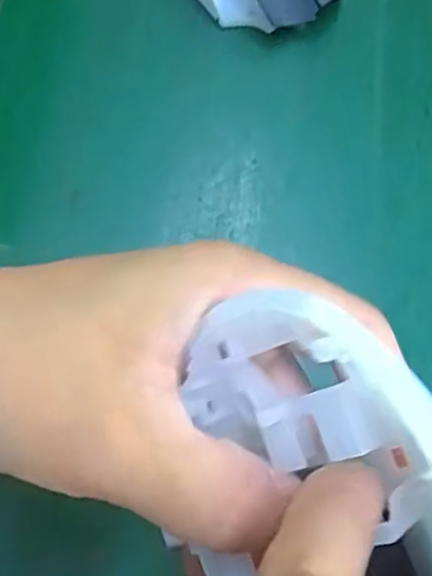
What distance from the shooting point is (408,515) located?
0.142m

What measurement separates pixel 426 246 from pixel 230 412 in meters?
0.153

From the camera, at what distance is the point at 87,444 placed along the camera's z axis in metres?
0.135

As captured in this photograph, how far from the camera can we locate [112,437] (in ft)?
0.444

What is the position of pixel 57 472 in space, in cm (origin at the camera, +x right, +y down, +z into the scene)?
(-3.3, 3.8, 14.1)

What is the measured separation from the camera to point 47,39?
1.036 feet

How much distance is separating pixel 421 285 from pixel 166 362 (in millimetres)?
165

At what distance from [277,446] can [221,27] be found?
0.734ft

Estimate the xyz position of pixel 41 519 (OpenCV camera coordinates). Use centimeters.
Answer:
(-6.3, 8.3, 24.5)

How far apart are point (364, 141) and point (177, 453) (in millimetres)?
202

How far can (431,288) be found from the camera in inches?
10.98

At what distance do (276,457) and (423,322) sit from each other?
140mm

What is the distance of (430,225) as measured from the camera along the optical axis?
0.288 metres

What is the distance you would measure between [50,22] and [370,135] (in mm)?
161

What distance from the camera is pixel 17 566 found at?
0.244m

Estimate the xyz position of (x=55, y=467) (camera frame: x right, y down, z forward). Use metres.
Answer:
(-0.033, 0.037, 0.140)

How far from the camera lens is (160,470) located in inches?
5.45

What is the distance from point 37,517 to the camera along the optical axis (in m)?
0.245
